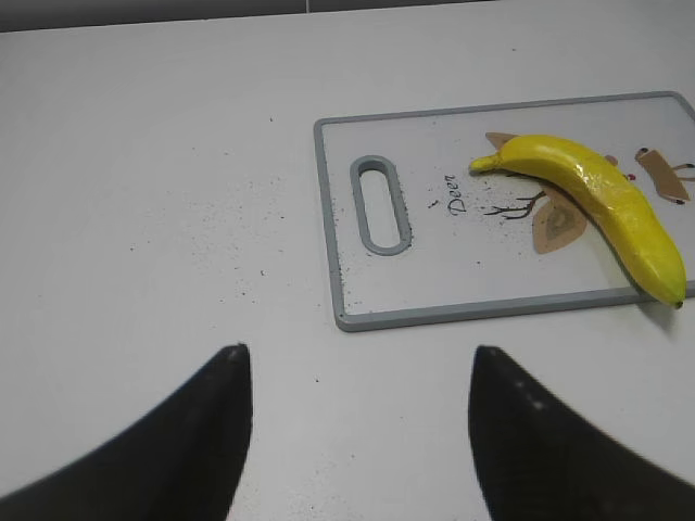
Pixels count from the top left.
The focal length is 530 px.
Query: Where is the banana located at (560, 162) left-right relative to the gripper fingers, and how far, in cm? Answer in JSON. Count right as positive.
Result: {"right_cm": 16.3}
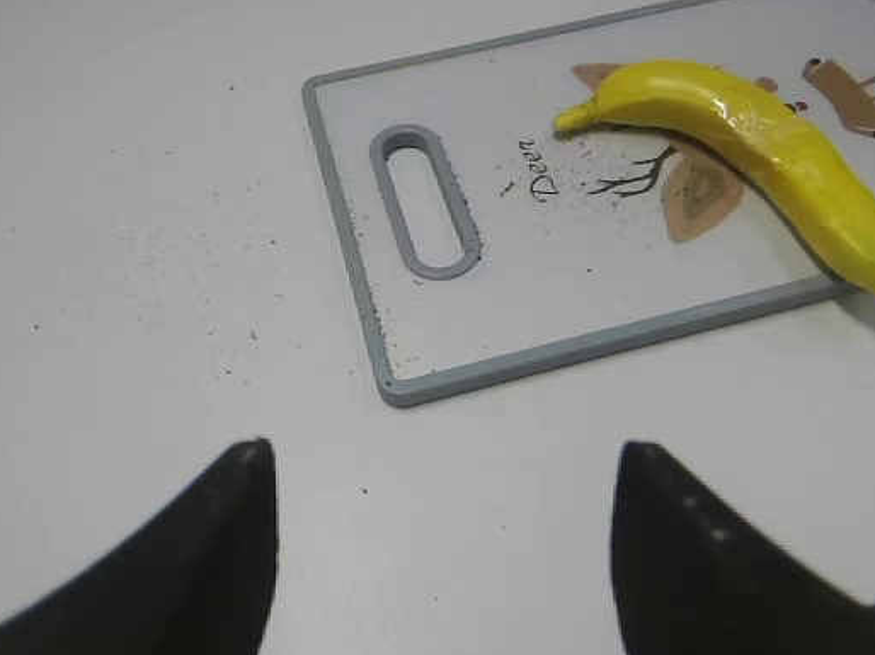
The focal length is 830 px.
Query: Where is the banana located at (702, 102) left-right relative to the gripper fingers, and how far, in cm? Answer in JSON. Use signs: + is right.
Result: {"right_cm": 13.5}
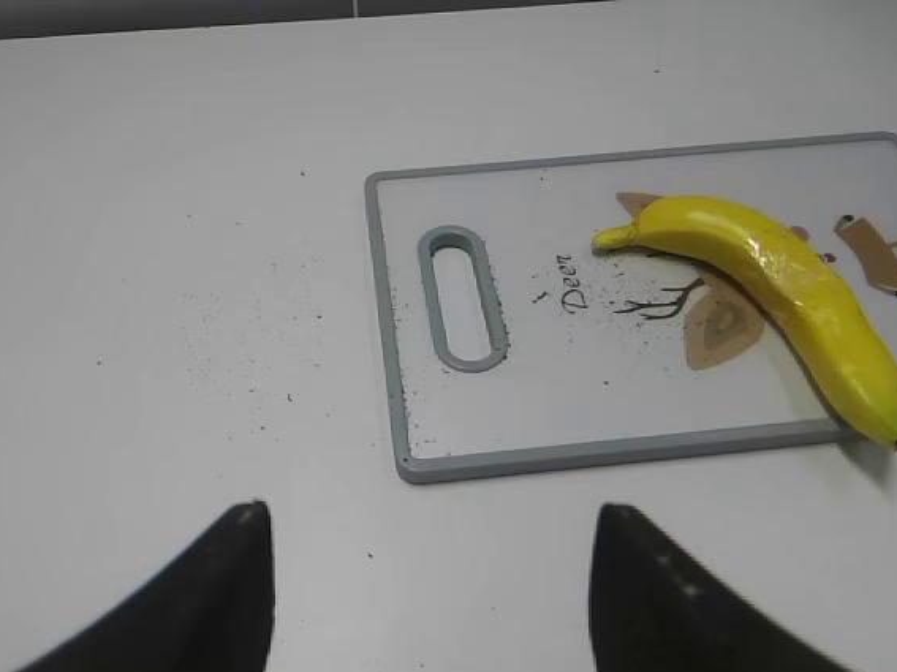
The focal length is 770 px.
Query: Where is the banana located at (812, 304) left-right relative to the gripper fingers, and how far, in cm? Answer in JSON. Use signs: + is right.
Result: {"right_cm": 19.4}
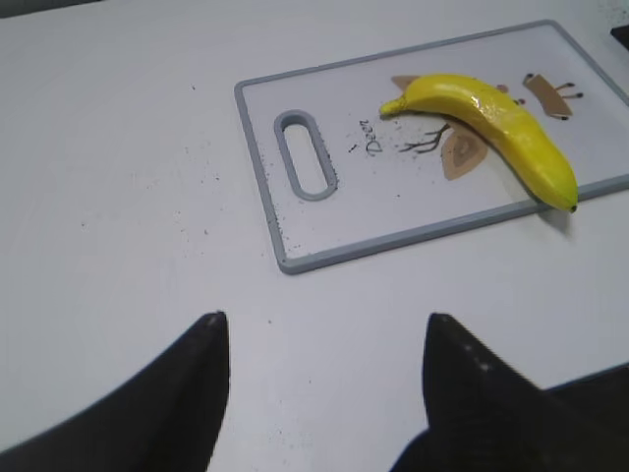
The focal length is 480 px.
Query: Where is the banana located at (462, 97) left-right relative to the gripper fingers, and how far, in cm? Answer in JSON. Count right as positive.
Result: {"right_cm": 12.4}
